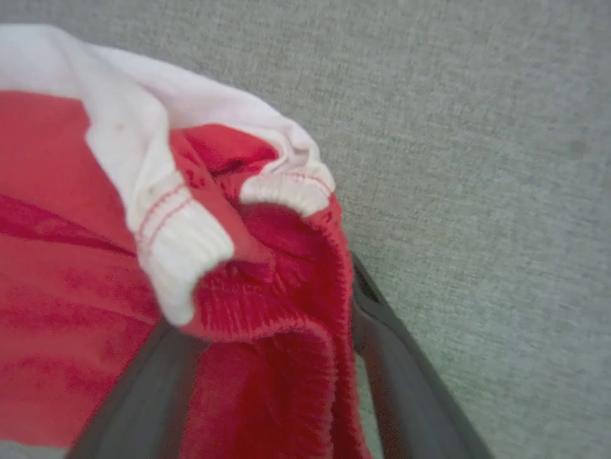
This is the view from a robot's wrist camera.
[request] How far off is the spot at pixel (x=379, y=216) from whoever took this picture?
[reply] 9.6 centimetres
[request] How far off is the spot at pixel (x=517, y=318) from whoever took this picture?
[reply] 9.9 centimetres
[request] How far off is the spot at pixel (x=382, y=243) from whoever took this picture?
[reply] 9.7 centimetres
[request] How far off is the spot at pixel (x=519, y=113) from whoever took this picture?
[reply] 9.7 centimetres
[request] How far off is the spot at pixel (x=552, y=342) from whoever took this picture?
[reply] 9.9 centimetres
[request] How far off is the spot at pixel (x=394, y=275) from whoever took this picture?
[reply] 9.8 centimetres
